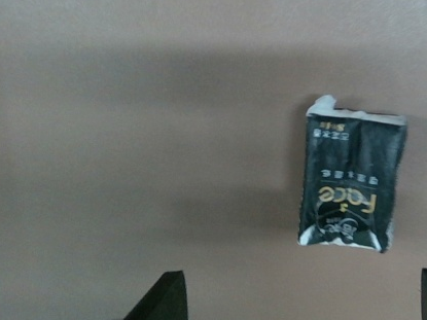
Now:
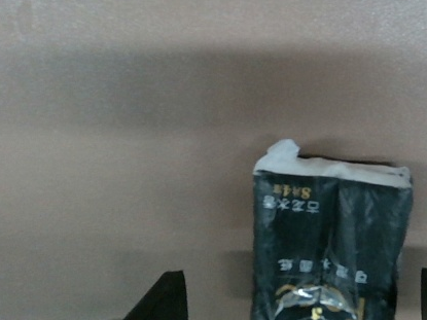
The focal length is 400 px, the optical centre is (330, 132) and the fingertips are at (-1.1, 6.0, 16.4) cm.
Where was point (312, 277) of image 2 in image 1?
[342, 182]
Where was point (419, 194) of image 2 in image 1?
[411, 136]
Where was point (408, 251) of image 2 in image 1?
[403, 175]
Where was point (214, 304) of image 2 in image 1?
[266, 214]
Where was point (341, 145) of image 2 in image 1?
[360, 102]
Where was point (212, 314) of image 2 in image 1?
[265, 219]
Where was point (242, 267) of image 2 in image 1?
[288, 192]
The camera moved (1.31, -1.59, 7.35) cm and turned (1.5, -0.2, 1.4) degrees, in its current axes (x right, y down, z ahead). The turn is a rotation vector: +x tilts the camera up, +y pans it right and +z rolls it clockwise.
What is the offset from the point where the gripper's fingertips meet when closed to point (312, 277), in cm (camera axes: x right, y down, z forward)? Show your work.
Match in image 1: (342, 182)
Lens distortion: small
With the camera's turn undone = (342, 182) rotated by (-1.5, 0.2, -1.4) degrees = (345, 192)
Shift in y = 192 - 277 = -85 px
Pixels from centre = 192 - 132 = 60 px
Depth = (focal length * move down - pixels from centre * move ahead) / shift = (400 * (-1.59) - 60 * 7.35) / (-85) = (-636 - 441) / (-85) = -1077 / (-85) = 12.7 cm
Right of the camera = (x - centre x) * depth / focal length = (312 - 330) * 12.7 / 400 = -0.6 cm
Down from the camera = (y - centre y) * depth / focal length = (277 - 132) * 12.7 / 400 = 4.6 cm
From the fingertips = (right, down, depth) - fingertips = (-0.6, 4.6, 12.7) - (-1.1, 6.0, 16.4) = (0.5, -1.4, -3.7) cm
Is that point where the fingertips would close? maybe
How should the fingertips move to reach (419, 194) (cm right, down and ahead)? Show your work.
Match in image 1: (411, 136)
Lens distortion: small
With the camera's turn undone = (411, 136) rotated by (-1.5, 0.2, -1.4) degrees = (413, 144)
Shift in y = 144 - 194 = -50 px
Pixels from centre = 144 - 132 = 12 px
Depth = (focal length * move down - pixels from centre * move ahead) / shift = (400 * (-1.59) - 12 * 7.35) / (-50) = (-636 - 88.2) / (-50) = -724.2 / (-50) = 14.5 cm
Right of the camera = (x - centre x) * depth / focal length = (419 - 330) * 14.5 / 400 = 3.2 cm
Down from the camera = (y - centre y) * depth / focal length = (194 - 132) * 14.5 / 400 = 2.2 cm
From the fingertips = (right, down, depth) - fingertips = (3.2, 2.2, 14.5) - (-1.1, 6.0, 16.4) = (4.3, -3.8, -1.9) cm
Is that point where the fingertips would close? no
